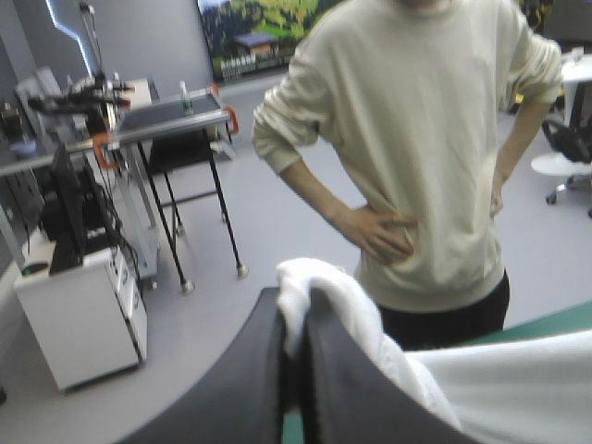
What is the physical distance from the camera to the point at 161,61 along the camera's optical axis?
184.23 inches

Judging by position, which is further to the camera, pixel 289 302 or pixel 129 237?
pixel 129 237

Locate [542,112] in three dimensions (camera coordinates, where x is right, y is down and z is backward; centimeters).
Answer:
(53.8, -18.8, -99.5)

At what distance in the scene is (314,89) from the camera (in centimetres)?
88.1

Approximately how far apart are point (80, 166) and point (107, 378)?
1.094 m

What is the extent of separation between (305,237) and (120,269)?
1350 millimetres

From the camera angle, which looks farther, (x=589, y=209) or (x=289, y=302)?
(x=589, y=209)

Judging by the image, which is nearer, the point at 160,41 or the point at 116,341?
the point at 116,341

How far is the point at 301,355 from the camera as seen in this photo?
0.099 m

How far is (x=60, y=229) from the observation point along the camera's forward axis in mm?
2462

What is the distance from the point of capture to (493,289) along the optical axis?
1.043m

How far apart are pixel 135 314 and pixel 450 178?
2026 millimetres

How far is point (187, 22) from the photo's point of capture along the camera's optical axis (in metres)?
4.583

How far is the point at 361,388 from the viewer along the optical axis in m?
0.073

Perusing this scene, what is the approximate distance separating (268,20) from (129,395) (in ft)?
12.111

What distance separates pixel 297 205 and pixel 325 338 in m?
3.745

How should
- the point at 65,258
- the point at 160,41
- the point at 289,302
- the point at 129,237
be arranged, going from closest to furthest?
the point at 289,302 → the point at 65,258 → the point at 129,237 → the point at 160,41

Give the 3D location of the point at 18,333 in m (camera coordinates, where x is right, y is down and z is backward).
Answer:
(-1.673, 0.820, -2.820)

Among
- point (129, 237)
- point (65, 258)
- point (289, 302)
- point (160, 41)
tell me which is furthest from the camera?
point (160, 41)

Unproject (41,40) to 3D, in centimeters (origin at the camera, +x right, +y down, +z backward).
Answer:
(-254.4, -161.4, -468.3)

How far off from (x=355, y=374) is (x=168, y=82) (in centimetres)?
501.5

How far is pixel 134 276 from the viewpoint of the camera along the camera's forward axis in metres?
2.704

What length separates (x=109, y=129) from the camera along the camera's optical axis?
9.087 feet
